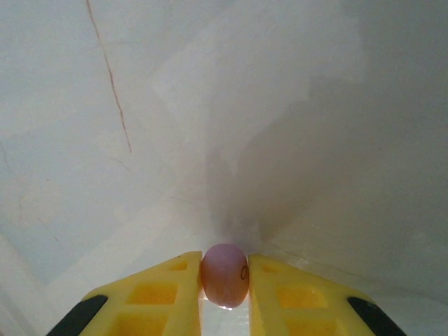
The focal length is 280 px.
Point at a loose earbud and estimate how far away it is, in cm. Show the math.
Position in the image: (224, 275)
Endpoints: (225, 243), (225, 306)
Span in pixels = 306 - 243 = 63 px
Actual span ~ 1.8 cm
Depth = focal length * actual span / span in pixels = 280 * 1.8 / 63 = 8.0 cm
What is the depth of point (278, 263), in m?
0.081
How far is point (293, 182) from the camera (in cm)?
7.3
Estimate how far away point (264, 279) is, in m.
0.072
